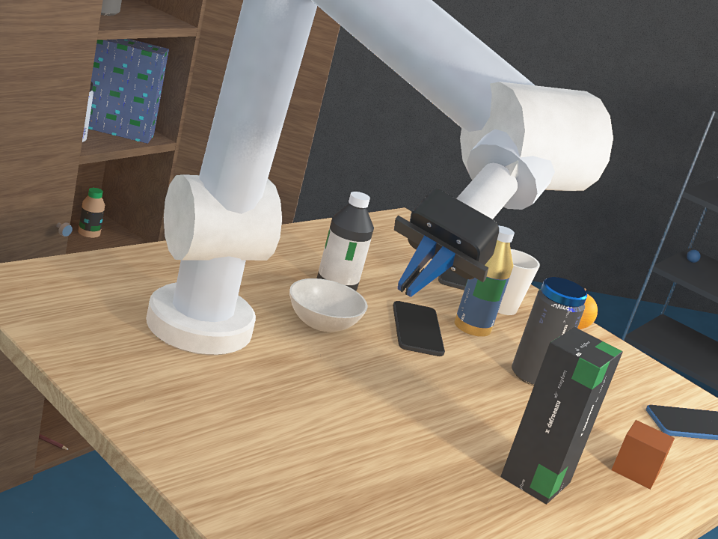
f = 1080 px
Q: Checking: how far is the jar located at <547, 324> from my camera right now?
Options: 150 centimeters | 41 centimeters | 78 centimeters
A: 150 centimeters
Q: How far is the phone located at <418, 329> from where the picture was taken?
Options: 1072 centimeters | 302 centimeters | 160 centimeters | 569 centimeters
A: 160 centimeters
Q: Which one's nearer, the bottle located at <348, 242> or the spot at pixel <577, 486>?
Options: the bottle located at <348, 242> | the spot at pixel <577, 486>
A: the spot at pixel <577, 486>
